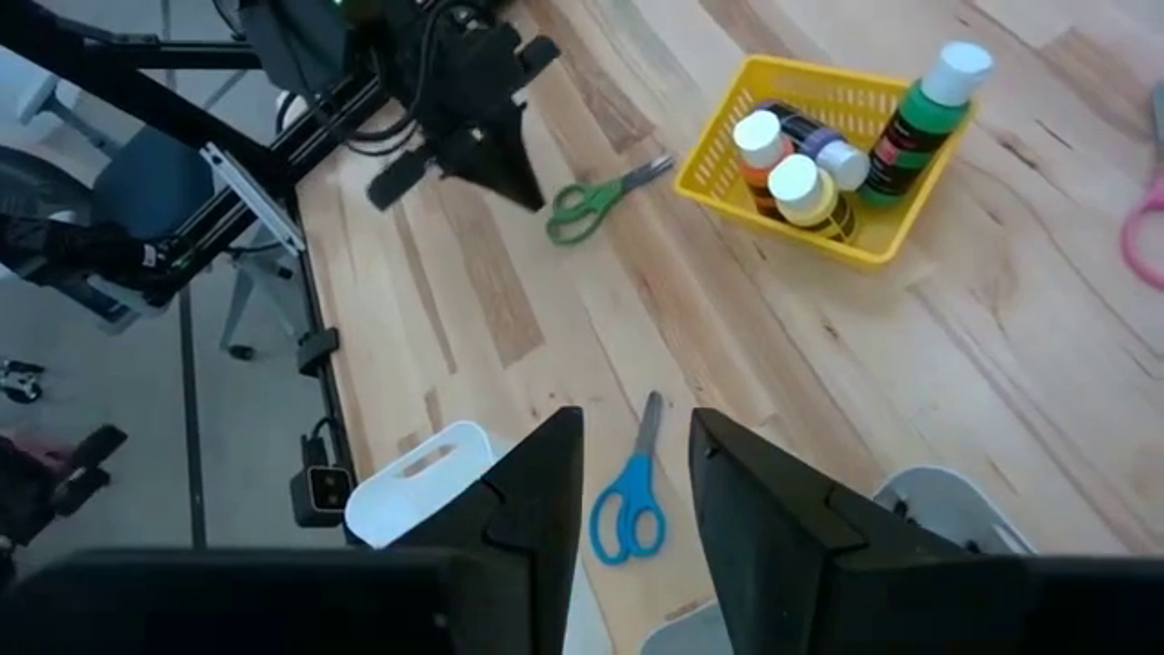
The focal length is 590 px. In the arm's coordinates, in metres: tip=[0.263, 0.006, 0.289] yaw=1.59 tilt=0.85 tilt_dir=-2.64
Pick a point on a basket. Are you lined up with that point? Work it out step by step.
Basket: pixel (870, 233)
Going straight down, the gripper lands at: (832, 518)
Gap right in the picture: about 0.050 m
Gap up in the picture: about 0.178 m
Picture right, in the arm's axes = (cos(yaw), sin(yaw)) = (cos(1.59), sin(1.59)) = (-0.019, 1.000)
Picture up, in the arm's axes = (-sin(yaw), cos(yaw)) = (-1.000, -0.019)
Move = gap right * picture right + gap up * picture up = 0.050 * (-0.019, 1.000) + 0.178 * (-1.000, -0.019) = (-0.179, 0.047) m
Goal = tip + move = (0.263, 0.006) + (-0.179, 0.047) = (0.084, 0.053) m
Distance to move = sqrt((-0.179)^2 + 0.047^2) = 0.185 m
Lined up (within 0.02 m)? 0.185 >= 0.02, so no
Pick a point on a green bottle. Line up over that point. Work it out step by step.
Green bottle: pixel (924, 113)
Going straight down, the gripper lands at: (832, 518)
Gap right in the picture: about 0.088 m
Gap up in the picture: about 0.208 m
Picture right, in the arm's axes = (cos(yaw), sin(yaw)) = (cos(1.59), sin(1.59)) = (-0.019, 1.000)
Picture up, in the arm's axes = (-sin(yaw), cos(yaw)) = (-1.000, -0.019)
Move = gap right * picture right + gap up * picture up = 0.088 * (-0.019, 1.000) + 0.208 * (-1.000, -0.019) = (-0.210, 0.084) m
Goal = tip + move = (0.263, 0.006) + (-0.210, 0.084) = (0.053, 0.090) m
Distance to move = sqrt((-0.210)^2 + 0.084^2) = 0.226 m
Already lined up (within 0.02 m)? 0.226 >= 0.02, so no
